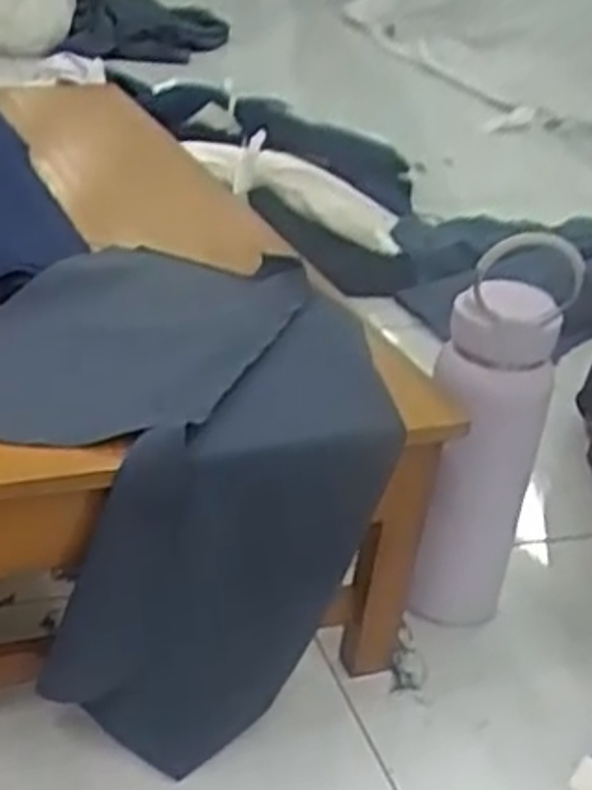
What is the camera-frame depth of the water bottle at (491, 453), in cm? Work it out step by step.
Opposite edges: (535, 231), (432, 621)
Actual span across the view ≈ 28.0 cm
Span in pixels = √((535 - 432)² + (621 - 231)²) = 403 px
Focal length ≈ 1050 px
Distance = focal length · actual span / span in pixels = 1050 · 28.0 / 403 = 73.0 cm
